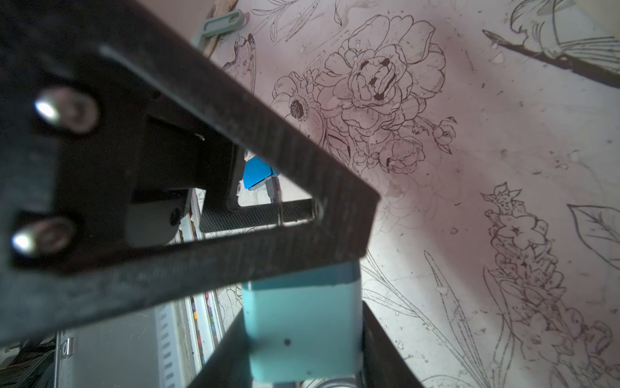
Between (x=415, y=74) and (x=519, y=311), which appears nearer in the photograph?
(x=519, y=311)

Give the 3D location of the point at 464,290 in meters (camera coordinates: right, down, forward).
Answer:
(0.101, 0.059, 0.137)

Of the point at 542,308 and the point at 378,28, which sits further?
the point at 378,28

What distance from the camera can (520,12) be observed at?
0.143 metres

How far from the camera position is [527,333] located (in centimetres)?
12.0

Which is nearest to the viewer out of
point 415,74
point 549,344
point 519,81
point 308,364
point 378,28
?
point 308,364

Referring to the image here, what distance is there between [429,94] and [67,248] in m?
0.202

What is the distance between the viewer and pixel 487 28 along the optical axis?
15.1cm

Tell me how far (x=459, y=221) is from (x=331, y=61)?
17.4 centimetres

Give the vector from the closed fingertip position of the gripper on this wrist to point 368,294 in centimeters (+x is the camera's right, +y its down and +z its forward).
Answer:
(4.9, 2.4, 7.1)

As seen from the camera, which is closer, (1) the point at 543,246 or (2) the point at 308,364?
(2) the point at 308,364

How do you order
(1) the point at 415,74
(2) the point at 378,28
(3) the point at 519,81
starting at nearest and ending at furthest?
(3) the point at 519,81, (1) the point at 415,74, (2) the point at 378,28

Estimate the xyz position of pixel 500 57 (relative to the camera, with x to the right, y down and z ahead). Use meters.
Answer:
(0.131, -0.082, 0.145)

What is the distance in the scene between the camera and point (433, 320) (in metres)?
0.143

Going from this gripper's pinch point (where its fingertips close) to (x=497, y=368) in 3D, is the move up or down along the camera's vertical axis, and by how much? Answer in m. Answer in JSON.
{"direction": "down", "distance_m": 0.044}

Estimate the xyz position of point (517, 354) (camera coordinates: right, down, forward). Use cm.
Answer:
(11.8, 8.5, 12.1)

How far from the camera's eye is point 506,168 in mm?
135

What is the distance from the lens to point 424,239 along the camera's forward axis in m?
0.153

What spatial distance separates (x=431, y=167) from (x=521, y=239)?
63mm

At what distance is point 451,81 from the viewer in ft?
0.519

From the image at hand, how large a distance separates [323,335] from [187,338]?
0.282m

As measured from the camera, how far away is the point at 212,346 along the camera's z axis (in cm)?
24.6

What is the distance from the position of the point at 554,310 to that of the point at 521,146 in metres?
0.086

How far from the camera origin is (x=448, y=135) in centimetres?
15.4

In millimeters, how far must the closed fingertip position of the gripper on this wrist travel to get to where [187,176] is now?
84

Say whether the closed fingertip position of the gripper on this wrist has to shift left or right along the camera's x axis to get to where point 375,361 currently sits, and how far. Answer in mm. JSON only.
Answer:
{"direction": "right", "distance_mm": 22}

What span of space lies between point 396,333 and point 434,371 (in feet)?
0.089
